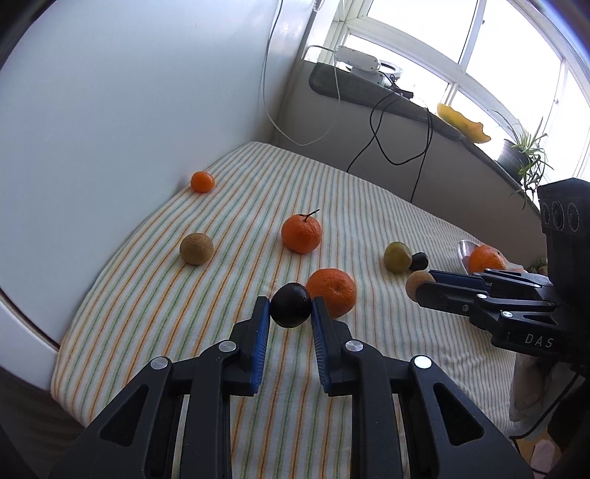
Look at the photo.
A shout from the camera bounces off each object. Which of the small dark fruit at x=291, y=301 or the green fruit at x=398, y=257 sends its echo back quicker?
The small dark fruit

After mirroring the image top-to-bottom, is the green fruit at x=398, y=257 on the right or left side?
Right

Which direction, left or right in the image, do you nudge the green fruit at x=398, y=257 to move it farther from the small dark fruit at x=291, y=301?
Right

If an object at the centre and the striped cloth at x=150, y=305 were listed from left to right, would the striped cloth at x=150, y=305 be listed after or before the centre object?
Before

